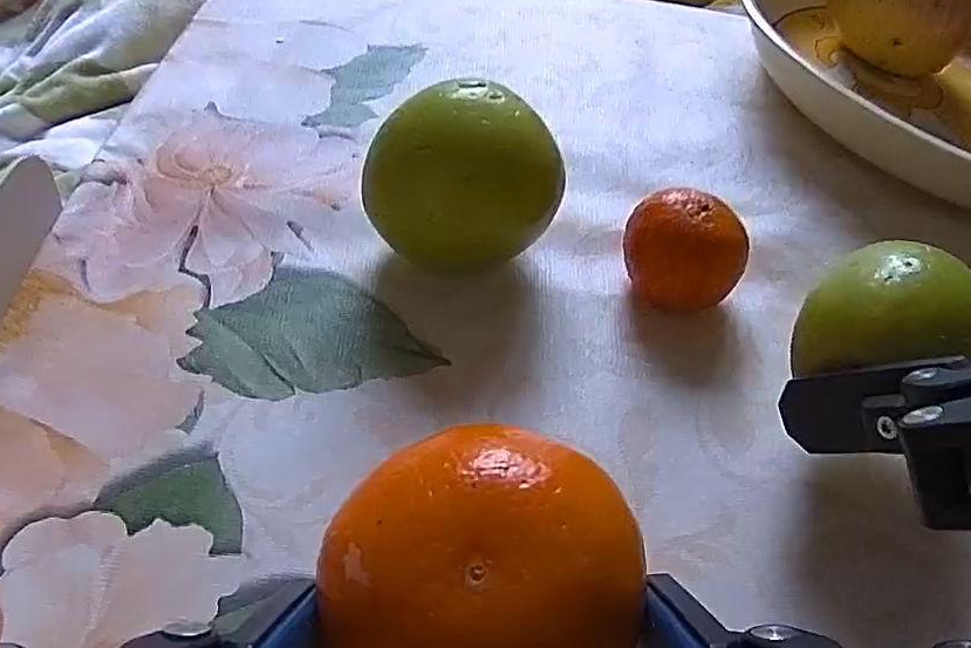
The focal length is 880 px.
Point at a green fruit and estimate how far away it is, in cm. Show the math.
Pixel: (466, 174)
Opposite edges: (392, 247), (531, 108)
Span in pixels = √((531 - 392)² + (247 - 108)²) = 197 px
Physical span ≈ 5.3 cm
Distance = focal length · physical span / span in pixels = 880 · 5.3 / 197 = 23.7 cm
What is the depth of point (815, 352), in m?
0.193
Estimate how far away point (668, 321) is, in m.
0.240
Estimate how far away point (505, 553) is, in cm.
12.2
